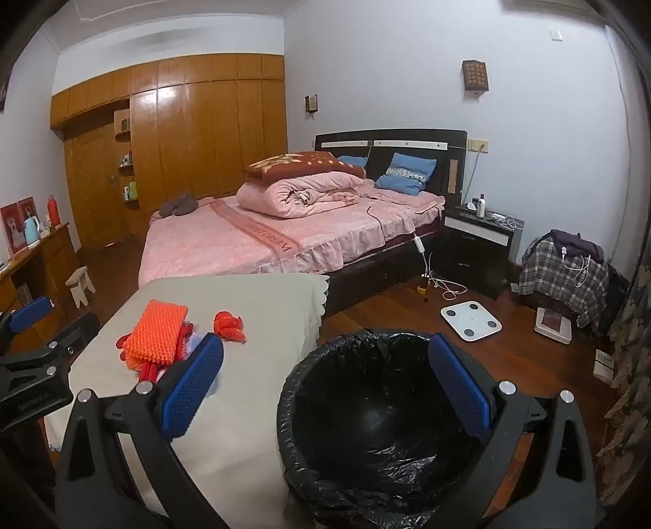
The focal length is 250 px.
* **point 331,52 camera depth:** 213 cm
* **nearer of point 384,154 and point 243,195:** point 243,195
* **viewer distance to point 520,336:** 99 cm
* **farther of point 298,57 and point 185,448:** point 298,57
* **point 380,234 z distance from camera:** 135 cm
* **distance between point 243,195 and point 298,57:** 266 cm
